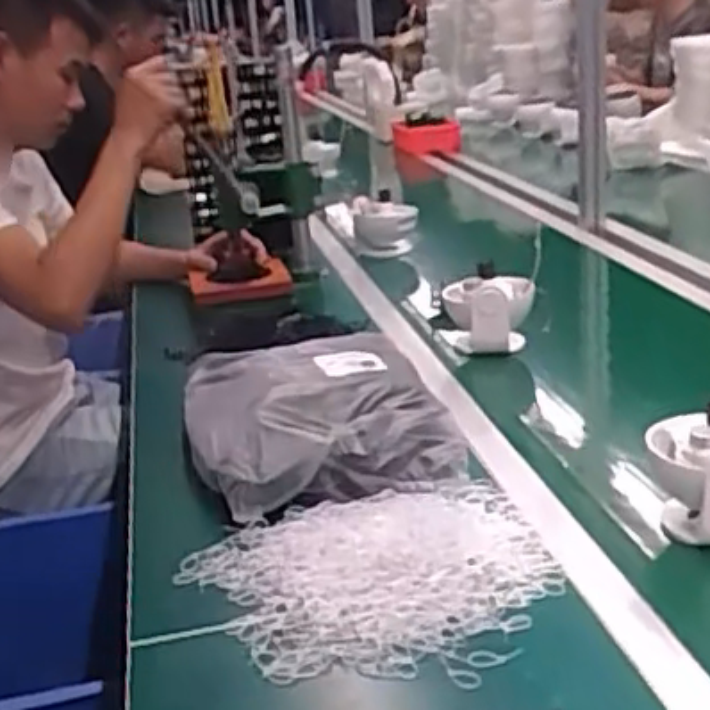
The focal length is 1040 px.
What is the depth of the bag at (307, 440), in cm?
110.8
